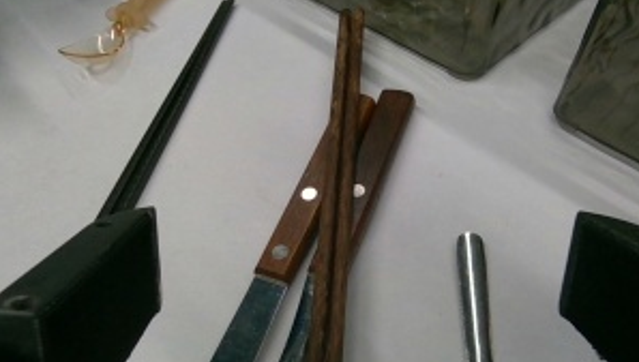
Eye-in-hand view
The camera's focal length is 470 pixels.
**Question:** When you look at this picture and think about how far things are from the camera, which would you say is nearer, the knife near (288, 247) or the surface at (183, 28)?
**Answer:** the knife near (288, 247)

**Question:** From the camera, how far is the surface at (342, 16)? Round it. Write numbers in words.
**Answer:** twenty-four centimetres

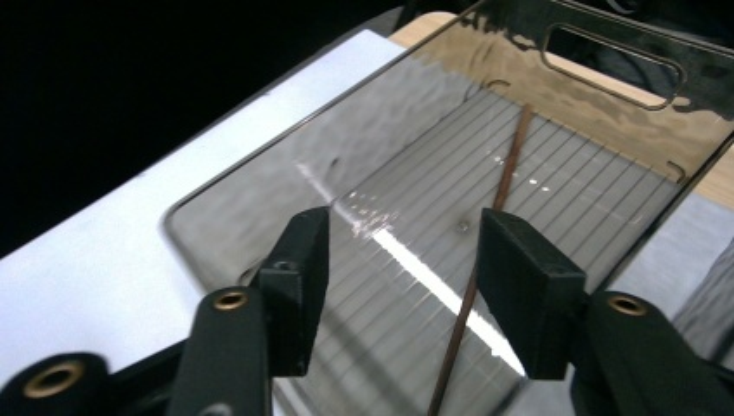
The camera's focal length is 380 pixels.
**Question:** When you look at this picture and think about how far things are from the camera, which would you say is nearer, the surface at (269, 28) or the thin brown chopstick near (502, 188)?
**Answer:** the thin brown chopstick near (502, 188)

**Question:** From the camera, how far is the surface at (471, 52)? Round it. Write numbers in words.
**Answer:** twenty-seven centimetres

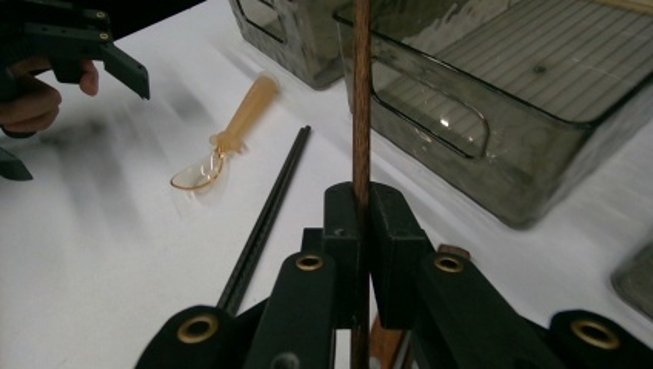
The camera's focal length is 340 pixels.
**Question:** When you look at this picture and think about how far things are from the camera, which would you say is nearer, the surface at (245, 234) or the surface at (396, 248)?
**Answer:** the surface at (396, 248)

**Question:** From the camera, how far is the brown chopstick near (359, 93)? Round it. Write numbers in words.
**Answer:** ten centimetres

